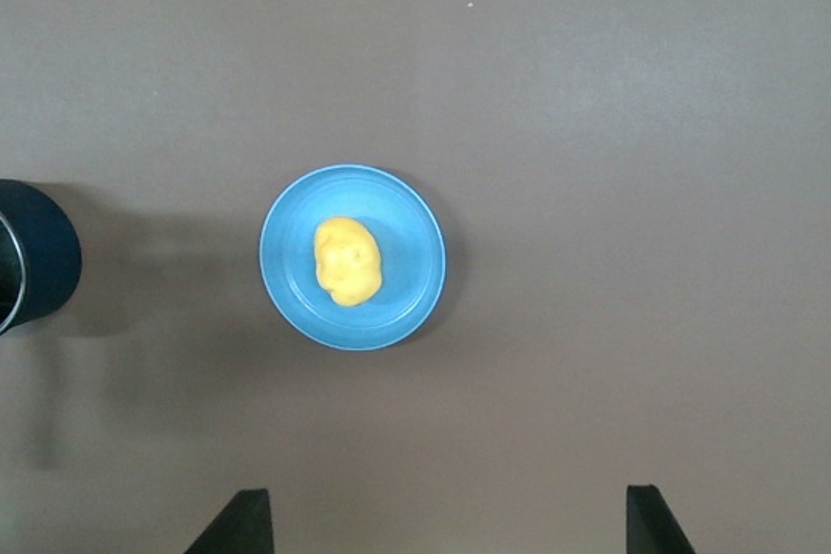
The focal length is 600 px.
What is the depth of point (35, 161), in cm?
65.3
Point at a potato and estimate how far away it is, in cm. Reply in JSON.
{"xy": [349, 263], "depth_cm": 59.6}
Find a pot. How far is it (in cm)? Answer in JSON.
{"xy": [22, 268], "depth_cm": 58.0}
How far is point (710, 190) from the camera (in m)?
0.61
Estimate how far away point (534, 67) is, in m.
0.60
